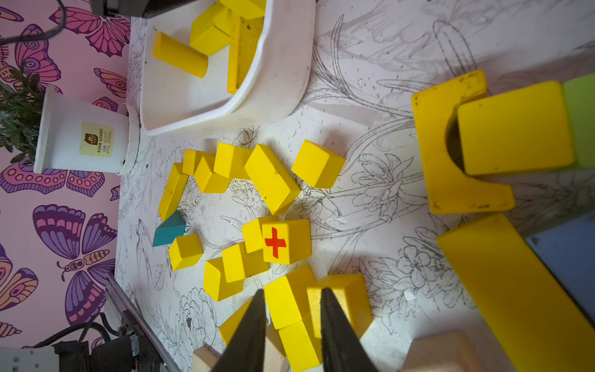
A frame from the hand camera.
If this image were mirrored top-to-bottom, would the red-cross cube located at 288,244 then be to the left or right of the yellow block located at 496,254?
left
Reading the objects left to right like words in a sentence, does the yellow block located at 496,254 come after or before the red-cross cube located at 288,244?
after
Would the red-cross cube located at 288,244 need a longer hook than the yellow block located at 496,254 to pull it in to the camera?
yes
